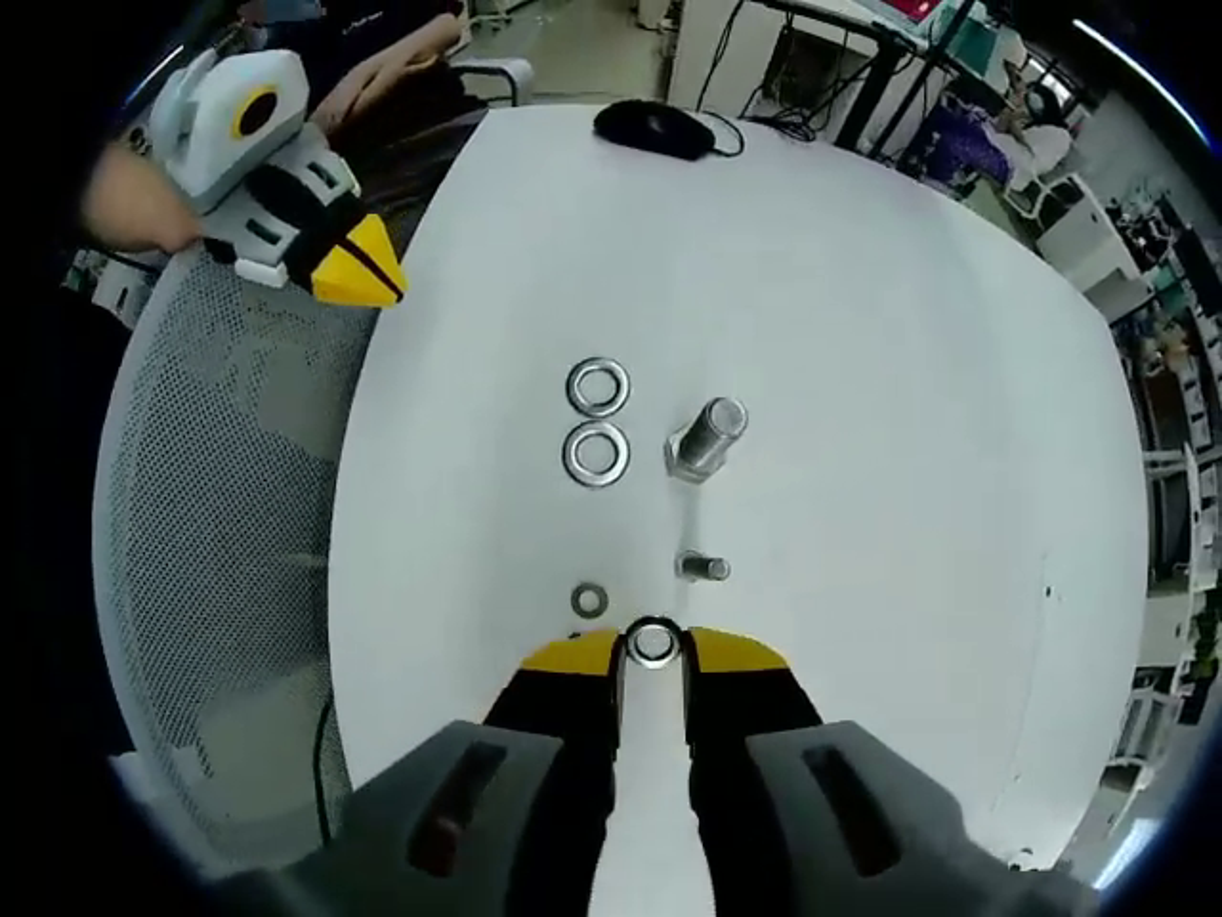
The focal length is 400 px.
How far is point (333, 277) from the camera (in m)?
0.134
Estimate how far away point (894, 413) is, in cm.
24.3
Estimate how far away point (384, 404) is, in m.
0.218
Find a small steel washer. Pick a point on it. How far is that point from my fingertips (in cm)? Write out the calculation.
Where the fingertips would meet: at (671, 619), depth ≈ 12.8 cm
Small steel washer: at (600, 363), depth ≈ 23.3 cm
Ahead = object depth − fingertip depth = 23.3 − 12.8 = 10.5 cm
Right of the fingertips ≈ -3.4 cm
Down from the fingertips ≈ -10.9 cm
Total distance = √(ahead² + right² + down²) = √(10.5² + (-3.4)² + (-10.9)²) = 15.5 cm
